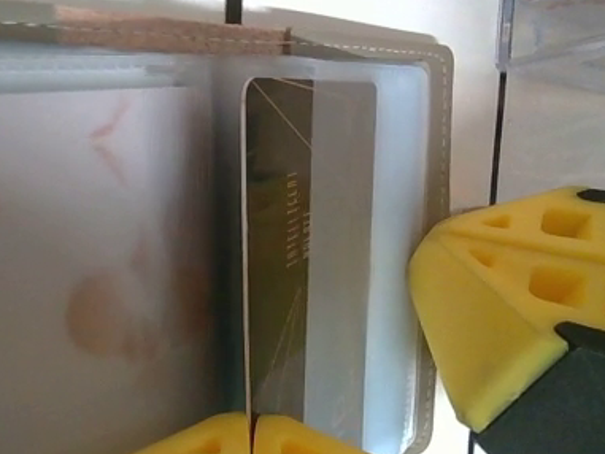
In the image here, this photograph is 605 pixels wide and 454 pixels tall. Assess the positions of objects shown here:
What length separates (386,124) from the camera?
140 millimetres

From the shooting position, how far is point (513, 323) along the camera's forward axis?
0.121 m

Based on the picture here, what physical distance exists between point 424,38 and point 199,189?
0.243 ft

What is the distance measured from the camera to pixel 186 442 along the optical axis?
81mm

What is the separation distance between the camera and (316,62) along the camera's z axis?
12.3 cm

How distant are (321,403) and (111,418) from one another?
0.146ft

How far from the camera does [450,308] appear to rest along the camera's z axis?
136mm

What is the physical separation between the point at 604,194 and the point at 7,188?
0.129 meters

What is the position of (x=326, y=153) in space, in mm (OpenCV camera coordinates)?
(4, -14, 118)

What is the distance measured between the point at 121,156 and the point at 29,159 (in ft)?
0.048

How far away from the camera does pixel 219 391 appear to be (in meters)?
0.112

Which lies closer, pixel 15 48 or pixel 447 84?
pixel 15 48

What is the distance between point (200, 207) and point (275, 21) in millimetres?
37

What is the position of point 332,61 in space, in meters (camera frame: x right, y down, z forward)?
(0.006, -0.033, 0.126)

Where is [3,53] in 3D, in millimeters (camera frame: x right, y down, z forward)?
(-40, -23, 79)

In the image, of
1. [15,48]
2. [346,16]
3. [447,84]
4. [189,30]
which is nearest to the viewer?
[15,48]

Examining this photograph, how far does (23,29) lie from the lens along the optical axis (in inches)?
3.19

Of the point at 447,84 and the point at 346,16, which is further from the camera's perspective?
the point at 447,84

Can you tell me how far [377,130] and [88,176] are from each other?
0.223 ft

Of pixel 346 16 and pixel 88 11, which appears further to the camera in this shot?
pixel 346 16

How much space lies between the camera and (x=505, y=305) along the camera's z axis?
0.122 m

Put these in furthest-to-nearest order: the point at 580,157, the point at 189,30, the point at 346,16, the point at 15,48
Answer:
the point at 580,157 > the point at 346,16 > the point at 189,30 > the point at 15,48

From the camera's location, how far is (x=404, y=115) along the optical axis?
146 mm
